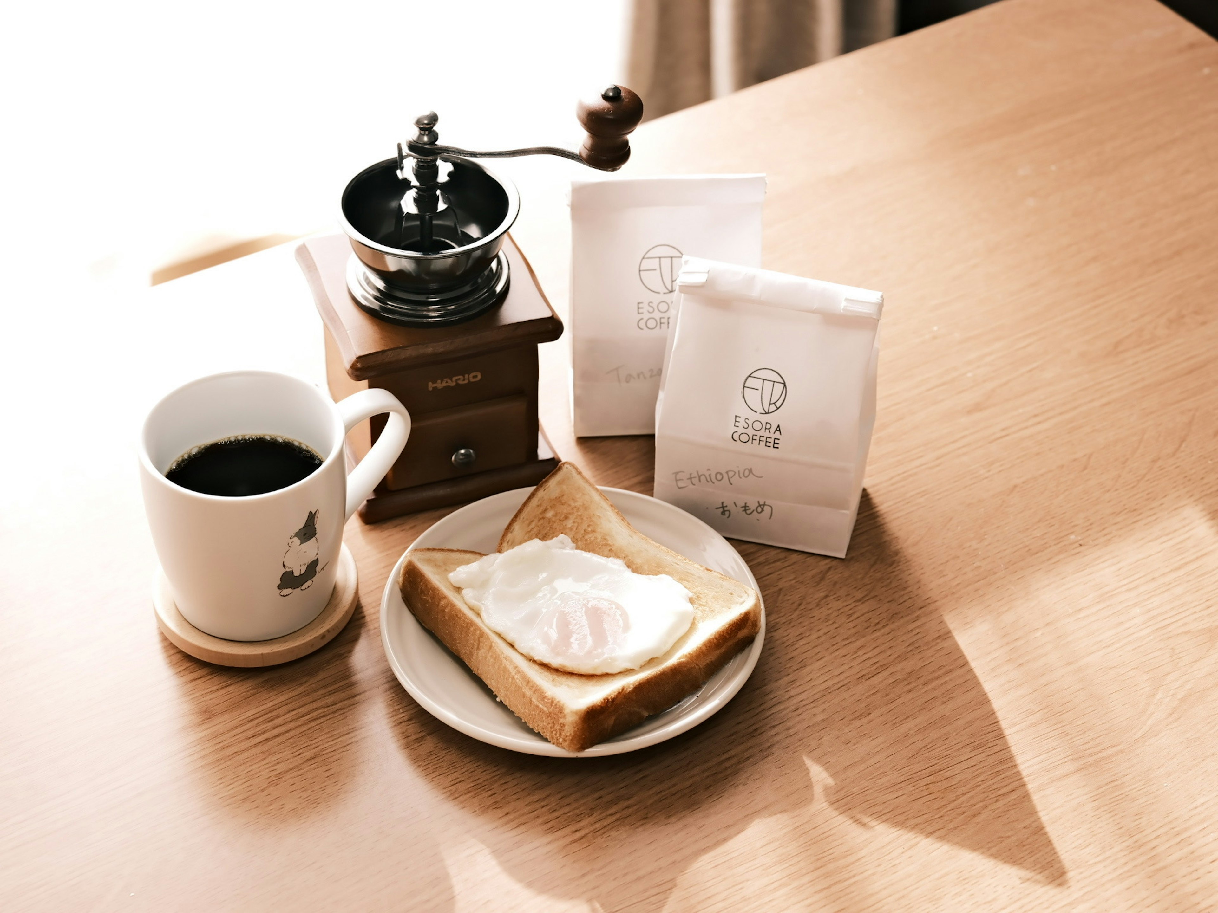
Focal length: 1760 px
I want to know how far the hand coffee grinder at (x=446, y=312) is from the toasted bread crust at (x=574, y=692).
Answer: roughly 195 millimeters
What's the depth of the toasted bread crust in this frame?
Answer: roughly 740 millimeters
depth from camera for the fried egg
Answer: roughly 762 millimeters
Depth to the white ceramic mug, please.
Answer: roughly 731 millimeters
